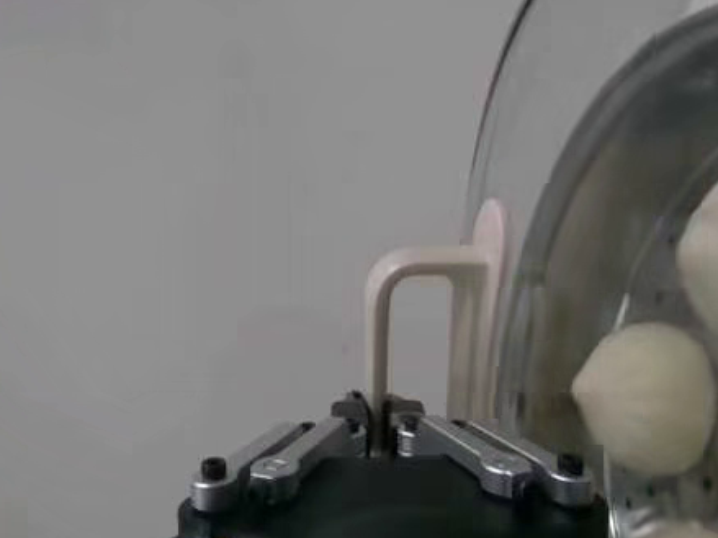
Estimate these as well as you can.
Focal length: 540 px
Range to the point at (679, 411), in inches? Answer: 10.8
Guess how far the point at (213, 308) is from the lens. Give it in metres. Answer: 0.534
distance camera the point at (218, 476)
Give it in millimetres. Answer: 156
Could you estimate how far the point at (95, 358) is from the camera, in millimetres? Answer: 543
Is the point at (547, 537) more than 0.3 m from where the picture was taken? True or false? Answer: false
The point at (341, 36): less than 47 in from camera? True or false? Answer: true
